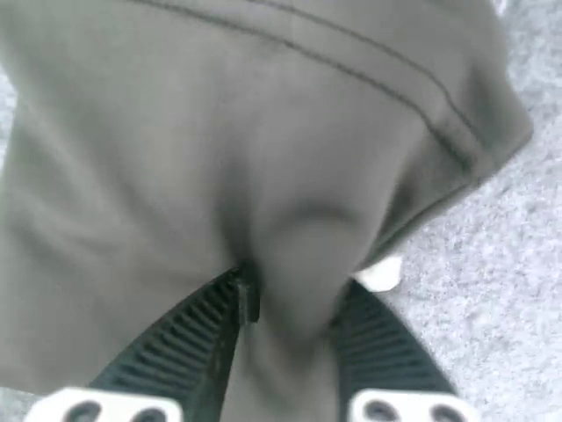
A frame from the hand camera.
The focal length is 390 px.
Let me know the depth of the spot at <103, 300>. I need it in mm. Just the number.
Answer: 136
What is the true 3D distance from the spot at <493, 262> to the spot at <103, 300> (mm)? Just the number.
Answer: 151
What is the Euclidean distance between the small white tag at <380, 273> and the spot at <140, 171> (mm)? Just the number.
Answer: 95
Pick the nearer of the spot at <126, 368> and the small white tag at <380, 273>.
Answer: spot at <126, 368>
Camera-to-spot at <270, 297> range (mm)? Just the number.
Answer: 131
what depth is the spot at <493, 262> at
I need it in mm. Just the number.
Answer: 164
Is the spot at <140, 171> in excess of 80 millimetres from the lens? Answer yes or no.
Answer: yes
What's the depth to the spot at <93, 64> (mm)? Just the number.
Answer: 112
